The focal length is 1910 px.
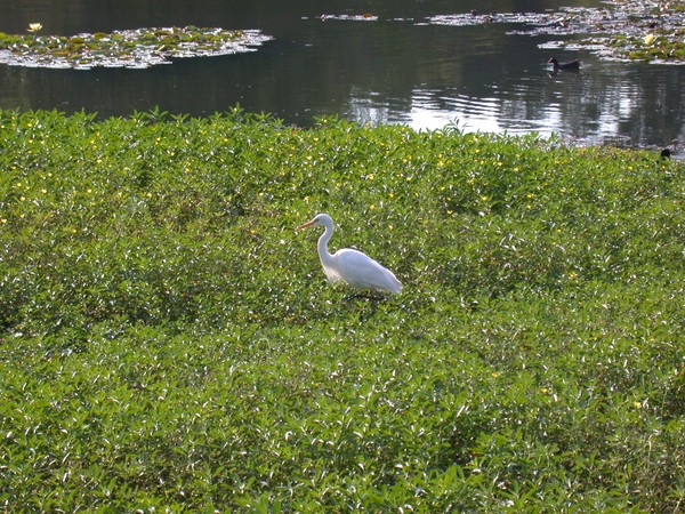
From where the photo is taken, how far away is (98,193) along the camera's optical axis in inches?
650

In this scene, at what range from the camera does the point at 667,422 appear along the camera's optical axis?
9.63 metres

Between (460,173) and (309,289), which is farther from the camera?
(460,173)

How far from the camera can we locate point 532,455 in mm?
8352

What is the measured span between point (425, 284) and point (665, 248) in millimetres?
2453

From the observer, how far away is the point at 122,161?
1831 centimetres

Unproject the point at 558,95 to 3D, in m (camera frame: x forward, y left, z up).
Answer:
(34.09, -3.86, 2.88)

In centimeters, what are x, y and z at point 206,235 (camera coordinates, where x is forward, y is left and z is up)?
(1514, 108, 17)

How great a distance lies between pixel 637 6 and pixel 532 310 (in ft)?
149

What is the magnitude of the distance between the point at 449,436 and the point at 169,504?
145 centimetres

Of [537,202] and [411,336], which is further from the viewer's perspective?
[537,202]

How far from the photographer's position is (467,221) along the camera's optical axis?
15.6 meters

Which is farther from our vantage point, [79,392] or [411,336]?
[411,336]

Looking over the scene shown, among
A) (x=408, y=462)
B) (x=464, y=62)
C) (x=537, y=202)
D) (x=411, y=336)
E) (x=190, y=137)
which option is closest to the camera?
(x=408, y=462)

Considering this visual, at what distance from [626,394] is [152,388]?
8.01 feet

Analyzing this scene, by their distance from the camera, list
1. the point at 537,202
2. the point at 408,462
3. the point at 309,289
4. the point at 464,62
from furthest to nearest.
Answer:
1. the point at 464,62
2. the point at 537,202
3. the point at 309,289
4. the point at 408,462

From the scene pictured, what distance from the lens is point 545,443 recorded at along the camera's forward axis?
29.2 feet

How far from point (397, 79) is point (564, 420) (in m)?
28.9

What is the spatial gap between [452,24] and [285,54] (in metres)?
9.61

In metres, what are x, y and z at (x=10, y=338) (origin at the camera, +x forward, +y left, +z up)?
(11.20, 1.94, -0.48)

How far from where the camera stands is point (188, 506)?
8000mm

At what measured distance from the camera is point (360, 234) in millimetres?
15414

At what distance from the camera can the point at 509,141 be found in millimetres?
20578
